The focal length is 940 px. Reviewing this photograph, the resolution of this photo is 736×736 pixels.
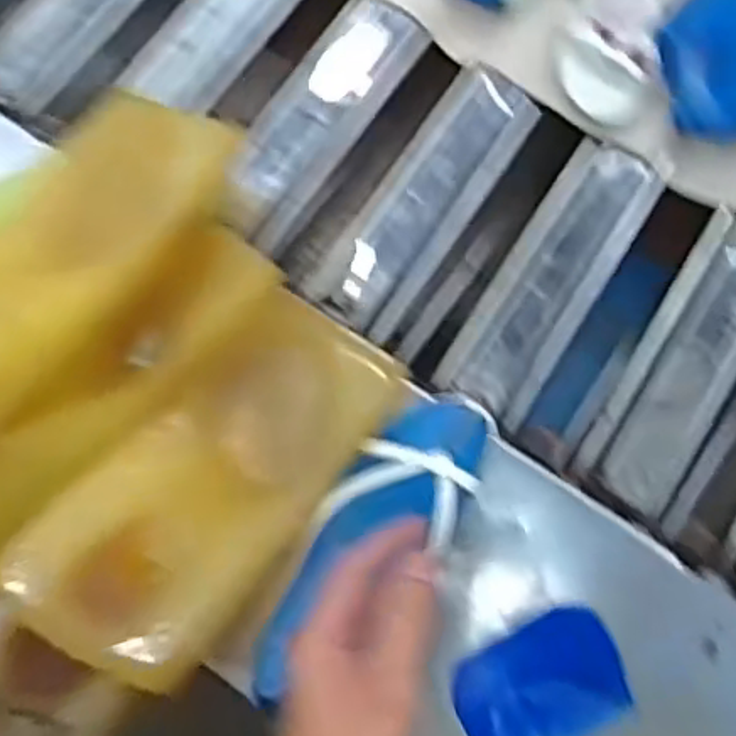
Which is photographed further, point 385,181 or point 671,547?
point 385,181

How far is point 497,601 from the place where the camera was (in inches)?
28.81

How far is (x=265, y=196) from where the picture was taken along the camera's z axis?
824 mm

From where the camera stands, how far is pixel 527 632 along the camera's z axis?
0.680m

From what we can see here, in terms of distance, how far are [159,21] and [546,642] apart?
0.637 meters

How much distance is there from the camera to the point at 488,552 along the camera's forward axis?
714 millimetres

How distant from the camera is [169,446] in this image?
2.273 feet

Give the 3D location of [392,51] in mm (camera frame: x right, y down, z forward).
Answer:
(22, -291, 833)

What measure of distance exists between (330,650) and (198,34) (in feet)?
1.982

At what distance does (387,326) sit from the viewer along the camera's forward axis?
800 mm

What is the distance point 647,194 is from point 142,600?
492 millimetres

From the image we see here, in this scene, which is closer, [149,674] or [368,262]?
[149,674]

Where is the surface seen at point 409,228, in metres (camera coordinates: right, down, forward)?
(0.036, -0.121, 0.803)

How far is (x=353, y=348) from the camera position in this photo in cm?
73.2

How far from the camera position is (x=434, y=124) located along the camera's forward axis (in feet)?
2.640

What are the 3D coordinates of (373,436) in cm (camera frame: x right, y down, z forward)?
(0.7, 4.7, 71.7)

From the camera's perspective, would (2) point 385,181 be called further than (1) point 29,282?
Yes

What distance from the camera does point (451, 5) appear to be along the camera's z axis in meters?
0.813

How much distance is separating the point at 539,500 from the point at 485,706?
142mm

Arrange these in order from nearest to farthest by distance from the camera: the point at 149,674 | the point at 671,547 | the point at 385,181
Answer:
the point at 149,674, the point at 671,547, the point at 385,181

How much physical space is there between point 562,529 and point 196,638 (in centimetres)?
26.2

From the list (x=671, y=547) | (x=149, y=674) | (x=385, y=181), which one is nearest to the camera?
(x=149, y=674)

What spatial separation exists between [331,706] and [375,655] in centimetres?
2.8
